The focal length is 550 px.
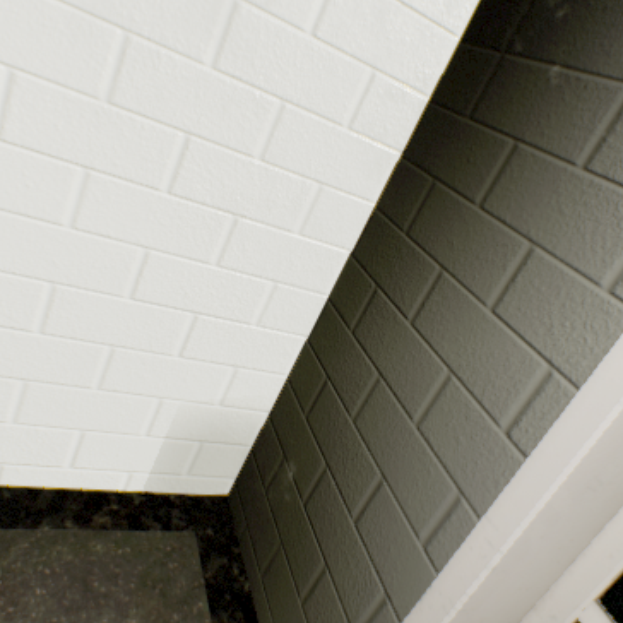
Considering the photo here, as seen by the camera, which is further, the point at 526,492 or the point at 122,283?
the point at 122,283

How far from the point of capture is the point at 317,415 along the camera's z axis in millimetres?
1699

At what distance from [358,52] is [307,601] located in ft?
4.89

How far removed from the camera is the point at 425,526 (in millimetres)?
1224

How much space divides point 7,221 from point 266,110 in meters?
0.70

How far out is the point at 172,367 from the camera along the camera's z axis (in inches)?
68.4

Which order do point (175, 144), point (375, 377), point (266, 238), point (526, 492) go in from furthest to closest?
point (266, 238), point (375, 377), point (175, 144), point (526, 492)

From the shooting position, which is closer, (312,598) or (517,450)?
(517,450)

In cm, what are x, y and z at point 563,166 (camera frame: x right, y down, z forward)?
(51, -29, 110)

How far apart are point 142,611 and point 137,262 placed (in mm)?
1012

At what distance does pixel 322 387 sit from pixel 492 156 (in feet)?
2.74

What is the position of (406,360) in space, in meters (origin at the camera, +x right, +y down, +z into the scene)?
(0.24, 0.12, 1.39)

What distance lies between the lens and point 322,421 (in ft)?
5.47

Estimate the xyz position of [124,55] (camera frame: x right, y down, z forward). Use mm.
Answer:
(-427, -585, 1235)

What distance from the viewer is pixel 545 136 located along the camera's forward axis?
1.15 meters

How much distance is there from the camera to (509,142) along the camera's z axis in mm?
1236

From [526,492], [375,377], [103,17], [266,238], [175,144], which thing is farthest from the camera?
[266,238]

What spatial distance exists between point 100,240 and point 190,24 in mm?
585

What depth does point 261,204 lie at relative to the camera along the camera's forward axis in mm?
1540

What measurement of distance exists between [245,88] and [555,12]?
2.40 feet

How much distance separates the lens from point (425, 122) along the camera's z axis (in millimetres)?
1527

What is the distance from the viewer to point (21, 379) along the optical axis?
1.59m

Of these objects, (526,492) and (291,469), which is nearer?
(526,492)
